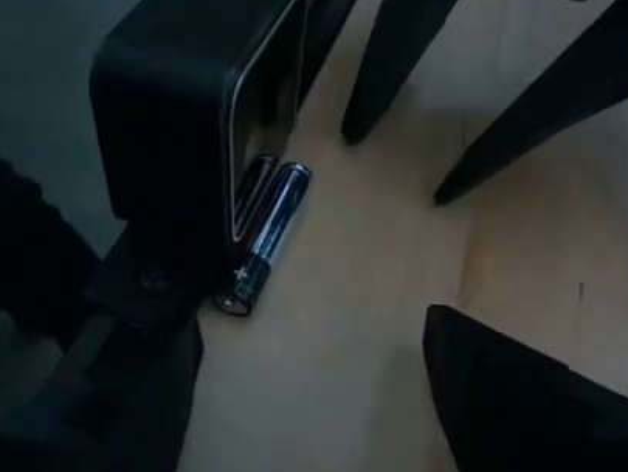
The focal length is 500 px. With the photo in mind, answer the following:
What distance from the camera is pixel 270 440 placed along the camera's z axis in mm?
93

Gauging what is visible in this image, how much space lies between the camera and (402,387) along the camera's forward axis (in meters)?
0.105

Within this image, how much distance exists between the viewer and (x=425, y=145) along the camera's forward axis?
14.9 centimetres

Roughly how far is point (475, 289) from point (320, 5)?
11.3 centimetres

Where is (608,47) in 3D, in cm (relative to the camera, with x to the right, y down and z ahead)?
(6.9, -4.4, 12.8)

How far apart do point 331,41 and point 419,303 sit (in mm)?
96

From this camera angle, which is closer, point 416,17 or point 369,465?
point 369,465

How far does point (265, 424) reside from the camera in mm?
94

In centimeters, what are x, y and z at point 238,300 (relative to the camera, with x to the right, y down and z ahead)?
(-1.6, 1.3, 10.5)

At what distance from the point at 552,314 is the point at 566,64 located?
61 mm

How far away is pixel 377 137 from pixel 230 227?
66 millimetres

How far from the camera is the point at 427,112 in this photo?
157mm

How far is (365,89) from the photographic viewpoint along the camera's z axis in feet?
0.467

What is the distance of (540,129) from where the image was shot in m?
0.134

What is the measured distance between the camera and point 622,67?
12.9 centimetres

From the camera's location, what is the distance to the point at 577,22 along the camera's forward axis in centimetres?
20.3

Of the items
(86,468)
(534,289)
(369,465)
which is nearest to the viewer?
(86,468)

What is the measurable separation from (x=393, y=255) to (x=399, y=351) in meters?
0.025

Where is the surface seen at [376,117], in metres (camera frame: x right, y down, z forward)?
(0.017, -0.033, 0.144)

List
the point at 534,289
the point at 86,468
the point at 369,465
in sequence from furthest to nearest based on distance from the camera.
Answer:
the point at 534,289, the point at 369,465, the point at 86,468

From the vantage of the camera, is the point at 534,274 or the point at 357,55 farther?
the point at 357,55

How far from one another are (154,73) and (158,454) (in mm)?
59

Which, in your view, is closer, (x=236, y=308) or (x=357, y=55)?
(x=236, y=308)
